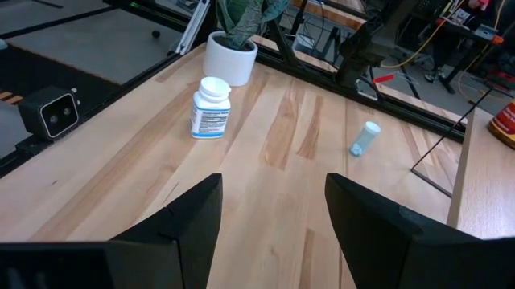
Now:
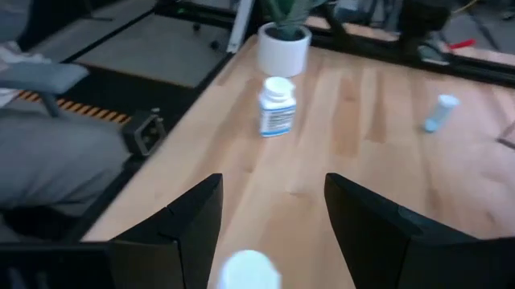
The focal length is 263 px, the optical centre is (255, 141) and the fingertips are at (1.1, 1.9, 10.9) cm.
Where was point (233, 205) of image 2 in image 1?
[145, 203]
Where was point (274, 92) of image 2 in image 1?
[210, 91]
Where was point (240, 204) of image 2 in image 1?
[152, 203]
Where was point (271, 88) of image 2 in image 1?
[207, 87]
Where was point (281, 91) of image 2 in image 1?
[217, 91]
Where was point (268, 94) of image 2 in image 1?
[203, 92]
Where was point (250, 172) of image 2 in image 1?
[173, 171]
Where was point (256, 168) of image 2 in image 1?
[179, 168]
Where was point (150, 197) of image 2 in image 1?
[43, 185]
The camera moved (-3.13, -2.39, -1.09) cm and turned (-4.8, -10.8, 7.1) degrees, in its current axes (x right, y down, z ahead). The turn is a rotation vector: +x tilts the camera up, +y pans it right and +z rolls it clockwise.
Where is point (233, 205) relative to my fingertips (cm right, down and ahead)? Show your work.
Same point in image 1: (145, 203)
Lens distortion: small
Corrected for the turn = (145, 203) rotated by (4.8, 10.8, -7.1) degrees = (207, 187)
Parallax in x = 207 - 233 = -26 px
Pixels from centre = 207 - 255 = -48 px
Depth = (focal length · move right - pixels from centre · move ahead) / parallax = (263 · (-3.13) - (-48) · (-1.09)) / (-26) = (-823.19 - 52.32) / (-26) = -875.51 / (-26) = 33.7 cm
Right of the camera = (x - centre x) · depth / focal length = (233 - 255) · 33.7 / 263 = -2.8 cm
Down from the camera = (y - centre y) · depth / focal length = (205 - 141) · 33.7 / 263 = 8.2 cm
Offset = (right, down, depth) - fingertips = (-2.8, 8.2, 33.7) - (1.1, 1.9, 10.9) = (-3.9, 6.3, 22.8) cm
Is that point where the fingertips would close? no
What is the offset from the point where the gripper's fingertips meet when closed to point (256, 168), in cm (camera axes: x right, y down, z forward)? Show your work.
Same point in image 1: (179, 168)
Lens distortion: small
Corrected for the turn = (179, 168) rotated by (4.8, 10.8, -7.1) degrees = (233, 151)
Parallax in x = 233 - 256 = -23 px
Pixels from centre = 233 - 255 = -22 px
Depth = (focal length · move right - pixels from centre · move ahead) / parallax = (263 · (-3.13) - (-22) · (-1.09)) / (-23) = (-823.19 - 23.98) / (-23) = -847.17 / (-23) = 36.8 cm
Right of the camera = (x - centre x) · depth / focal length = (256 - 255) · 36.8 / 263 = 0.1 cm
Down from the camera = (y - centre y) · depth / focal length = (168 - 141) · 36.8 / 263 = 3.8 cm
Offset = (right, down, depth) - fingertips = (0.1, 3.8, 36.8) - (1.1, 1.9, 10.9) = (-1.0, 1.9, 25.9) cm
Is that point where the fingertips would close? no
